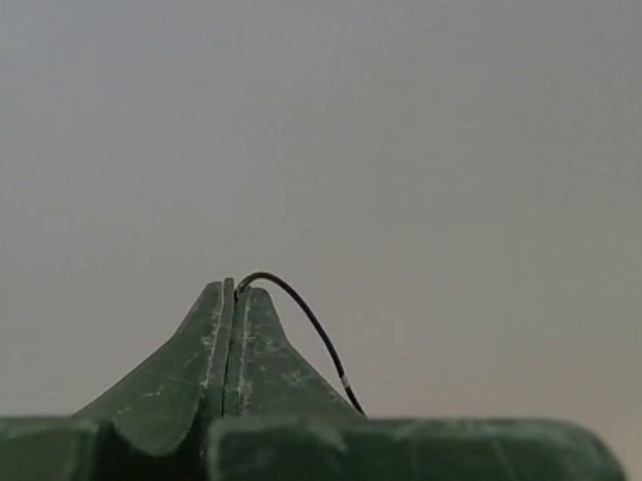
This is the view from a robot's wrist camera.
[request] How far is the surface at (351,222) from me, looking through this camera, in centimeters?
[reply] 55.7 centimeters
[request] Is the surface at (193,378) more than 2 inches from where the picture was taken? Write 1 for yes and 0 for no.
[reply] 1
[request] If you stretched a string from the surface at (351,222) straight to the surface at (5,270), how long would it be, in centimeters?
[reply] 28.8 centimeters
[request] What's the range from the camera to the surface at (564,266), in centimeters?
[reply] 60.7 centimeters
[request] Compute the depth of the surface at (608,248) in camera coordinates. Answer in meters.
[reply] 0.606 meters
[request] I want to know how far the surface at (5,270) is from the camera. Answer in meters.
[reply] 0.524 meters
